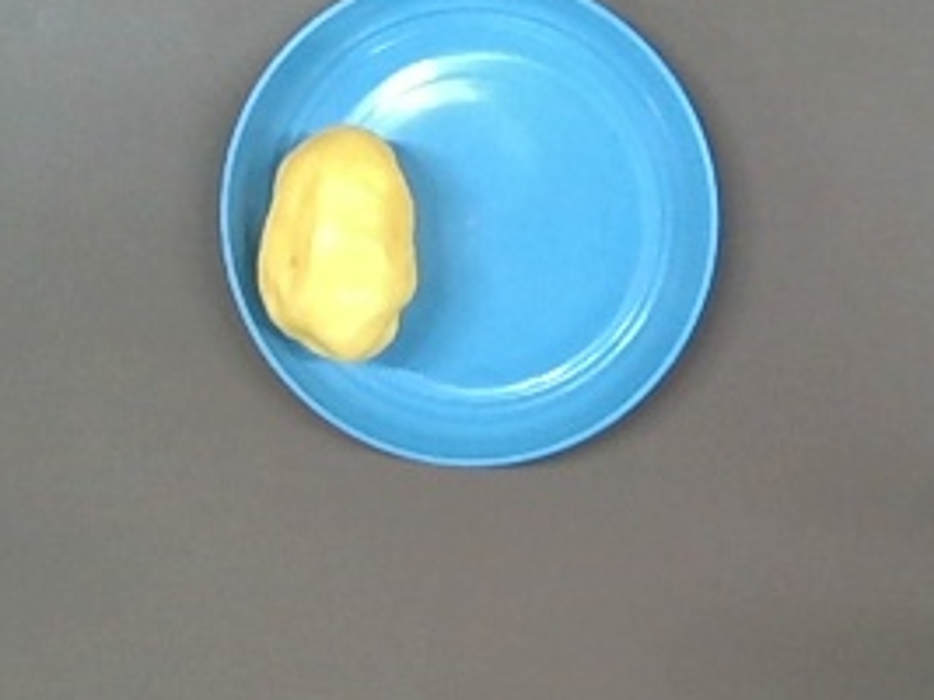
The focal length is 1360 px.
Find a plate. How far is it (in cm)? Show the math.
Position in the image: (543, 131)
Edge pixels: (222, 215), (718, 215)
Apparent span = 718 - 222 = 496 px
True span ≈ 19.8 cm
Depth = focal length * true span / apparent span = 1360 * 19.8 / 496 = 54.3 cm
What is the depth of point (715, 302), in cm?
56.1
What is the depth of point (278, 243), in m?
0.517
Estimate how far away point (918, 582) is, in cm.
57.6
